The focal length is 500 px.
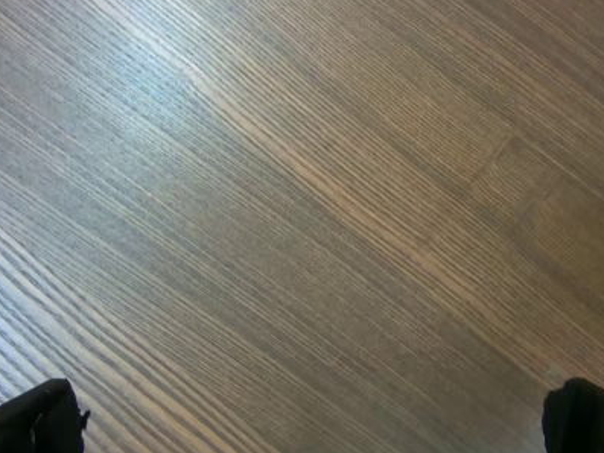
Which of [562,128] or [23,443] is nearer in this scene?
[23,443]

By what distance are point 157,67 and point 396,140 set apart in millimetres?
138

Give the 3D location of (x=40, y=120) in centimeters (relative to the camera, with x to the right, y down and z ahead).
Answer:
(-14.1, -5.7, 27.2)

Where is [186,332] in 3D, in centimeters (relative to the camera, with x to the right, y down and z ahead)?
(-6.2, 5.7, 27.0)

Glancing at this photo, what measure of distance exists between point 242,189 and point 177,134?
47 mm

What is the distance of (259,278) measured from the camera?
27.2 cm

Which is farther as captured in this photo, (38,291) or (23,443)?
(38,291)

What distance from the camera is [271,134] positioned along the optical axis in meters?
0.276

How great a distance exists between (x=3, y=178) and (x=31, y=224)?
2.9cm

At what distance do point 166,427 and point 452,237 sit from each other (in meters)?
0.189

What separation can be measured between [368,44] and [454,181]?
9.2cm

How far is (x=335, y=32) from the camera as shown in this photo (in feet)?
0.918

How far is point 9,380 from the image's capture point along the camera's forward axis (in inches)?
10.47

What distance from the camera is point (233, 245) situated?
27.3cm

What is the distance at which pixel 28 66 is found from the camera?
27.4cm

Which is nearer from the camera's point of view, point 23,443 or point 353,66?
point 23,443

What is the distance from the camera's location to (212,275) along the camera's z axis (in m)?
0.272

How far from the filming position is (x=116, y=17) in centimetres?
27.6

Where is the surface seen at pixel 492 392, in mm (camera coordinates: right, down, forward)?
(108, 94, 273)

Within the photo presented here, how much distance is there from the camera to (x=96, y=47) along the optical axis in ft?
0.903

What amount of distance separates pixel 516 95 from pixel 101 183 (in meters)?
0.239
